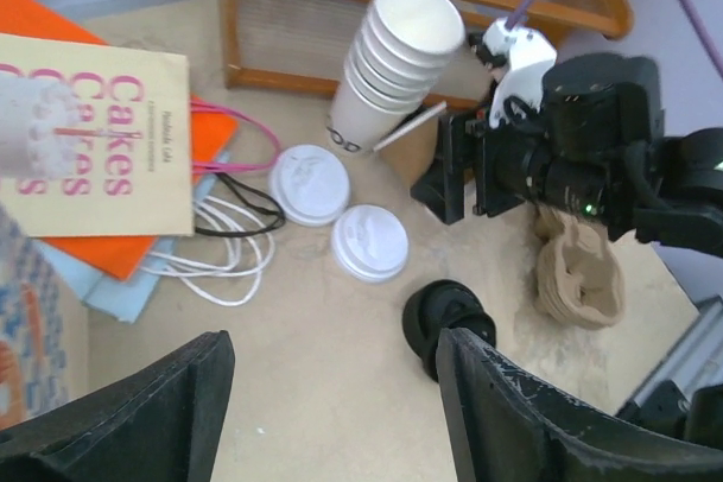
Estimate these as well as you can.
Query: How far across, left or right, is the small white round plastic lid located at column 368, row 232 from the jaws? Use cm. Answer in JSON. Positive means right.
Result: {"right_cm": 1.3}
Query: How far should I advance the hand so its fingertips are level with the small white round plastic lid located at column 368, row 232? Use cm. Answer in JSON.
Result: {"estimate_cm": 31.6}
